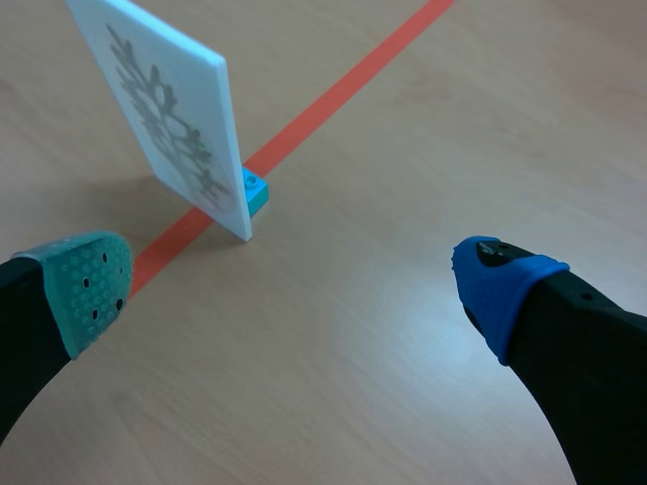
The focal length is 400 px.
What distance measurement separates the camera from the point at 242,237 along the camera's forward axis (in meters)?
0.278

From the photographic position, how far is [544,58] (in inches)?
14.69

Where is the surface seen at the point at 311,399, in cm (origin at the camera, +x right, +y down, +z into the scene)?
(-1.1, 9.7, 24.0)

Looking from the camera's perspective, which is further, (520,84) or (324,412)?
(520,84)

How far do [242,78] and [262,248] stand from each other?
0.162m

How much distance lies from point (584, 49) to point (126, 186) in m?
0.435

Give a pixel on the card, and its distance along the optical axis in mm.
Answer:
(167, 108), 198 mm

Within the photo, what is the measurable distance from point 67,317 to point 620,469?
0.111 metres

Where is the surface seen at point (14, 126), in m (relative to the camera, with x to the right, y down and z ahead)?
(-0.250, -0.091, 0.309)

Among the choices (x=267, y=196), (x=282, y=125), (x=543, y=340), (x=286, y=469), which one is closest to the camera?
(x=543, y=340)

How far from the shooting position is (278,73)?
34.5 centimetres

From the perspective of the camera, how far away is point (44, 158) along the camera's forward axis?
0.981ft

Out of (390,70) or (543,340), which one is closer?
(543,340)

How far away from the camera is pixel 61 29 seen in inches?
14.06

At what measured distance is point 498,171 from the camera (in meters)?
0.317

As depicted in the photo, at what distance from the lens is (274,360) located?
24.8cm

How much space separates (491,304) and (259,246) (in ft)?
0.673

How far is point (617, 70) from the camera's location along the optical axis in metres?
0.371
